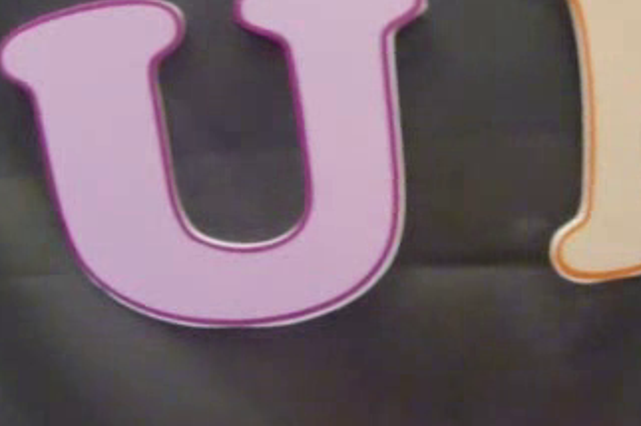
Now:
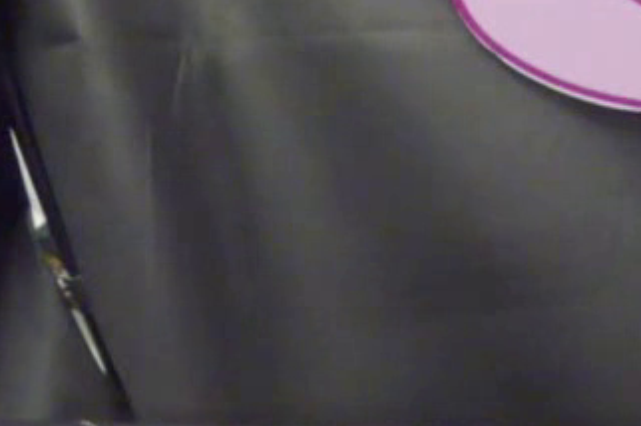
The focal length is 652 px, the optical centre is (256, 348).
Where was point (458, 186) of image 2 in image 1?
[87, 389]
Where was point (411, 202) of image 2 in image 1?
[55, 401]
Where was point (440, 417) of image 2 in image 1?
out of view
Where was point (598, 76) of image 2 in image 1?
[177, 303]
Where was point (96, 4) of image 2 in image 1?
out of view
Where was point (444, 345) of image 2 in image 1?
out of view
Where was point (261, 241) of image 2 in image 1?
out of view
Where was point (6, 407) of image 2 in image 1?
out of view
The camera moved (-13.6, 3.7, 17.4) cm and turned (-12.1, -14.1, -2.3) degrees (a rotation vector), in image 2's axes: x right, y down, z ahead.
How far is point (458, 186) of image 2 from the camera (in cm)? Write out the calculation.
In image 1: (87, 389)
Lens distortion: too large to triangulate
Estimated depth ~ 39.0 cm
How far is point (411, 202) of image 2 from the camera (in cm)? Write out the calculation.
In image 1: (55, 401)
Lens distortion: too large to triangulate
Estimated depth ~ 40.4 cm
